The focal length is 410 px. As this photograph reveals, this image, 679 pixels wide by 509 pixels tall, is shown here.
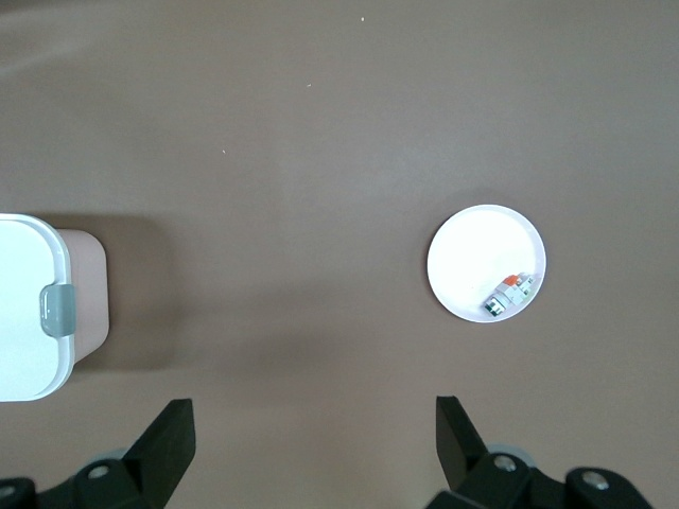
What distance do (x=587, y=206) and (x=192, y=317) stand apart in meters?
0.655

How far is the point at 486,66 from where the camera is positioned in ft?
2.060

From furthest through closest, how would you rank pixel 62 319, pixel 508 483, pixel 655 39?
pixel 655 39 → pixel 62 319 → pixel 508 483

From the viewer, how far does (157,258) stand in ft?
2.161

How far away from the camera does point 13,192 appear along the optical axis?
652 millimetres

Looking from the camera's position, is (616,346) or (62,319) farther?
(616,346)

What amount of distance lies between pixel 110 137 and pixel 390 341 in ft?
1.812

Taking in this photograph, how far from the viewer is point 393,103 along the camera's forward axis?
634 mm

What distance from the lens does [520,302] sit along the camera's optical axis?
62.6 centimetres

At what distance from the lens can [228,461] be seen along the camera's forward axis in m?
0.685

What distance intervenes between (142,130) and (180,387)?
419 mm

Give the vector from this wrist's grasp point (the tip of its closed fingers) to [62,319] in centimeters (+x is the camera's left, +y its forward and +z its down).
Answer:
(33.9, 34.5, 2.0)

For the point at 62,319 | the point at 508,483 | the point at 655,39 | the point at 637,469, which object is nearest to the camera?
the point at 508,483

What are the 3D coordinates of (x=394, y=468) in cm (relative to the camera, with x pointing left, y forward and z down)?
(-8.7, 68.2, 35.5)

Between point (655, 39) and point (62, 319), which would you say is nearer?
point (62, 319)

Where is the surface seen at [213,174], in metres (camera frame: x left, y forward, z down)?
(0.202, 0.647, -0.129)

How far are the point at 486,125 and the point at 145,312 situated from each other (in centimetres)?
61.9

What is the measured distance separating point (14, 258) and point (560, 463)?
2.829 ft

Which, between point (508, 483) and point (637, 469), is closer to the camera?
point (508, 483)

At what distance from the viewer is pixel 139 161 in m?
0.646

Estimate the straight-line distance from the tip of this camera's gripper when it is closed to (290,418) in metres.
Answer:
0.560

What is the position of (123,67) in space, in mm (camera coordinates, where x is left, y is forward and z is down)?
(341, 635, -295)

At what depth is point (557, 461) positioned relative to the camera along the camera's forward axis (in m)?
0.678

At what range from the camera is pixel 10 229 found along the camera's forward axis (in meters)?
0.500

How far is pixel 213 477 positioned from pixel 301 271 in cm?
38.2

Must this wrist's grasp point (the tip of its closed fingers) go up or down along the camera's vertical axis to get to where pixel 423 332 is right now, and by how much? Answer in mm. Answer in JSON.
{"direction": "down", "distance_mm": 63}

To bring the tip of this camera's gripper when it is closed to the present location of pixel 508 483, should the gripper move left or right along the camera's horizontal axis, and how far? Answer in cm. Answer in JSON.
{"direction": "right", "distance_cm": 5.0}
